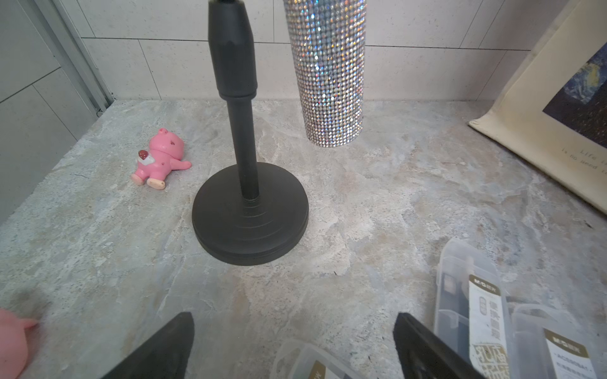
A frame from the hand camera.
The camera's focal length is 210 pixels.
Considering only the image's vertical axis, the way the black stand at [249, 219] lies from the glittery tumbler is down.
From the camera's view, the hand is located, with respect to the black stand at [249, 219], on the right.
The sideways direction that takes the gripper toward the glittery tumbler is right.
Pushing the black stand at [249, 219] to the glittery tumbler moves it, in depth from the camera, closer
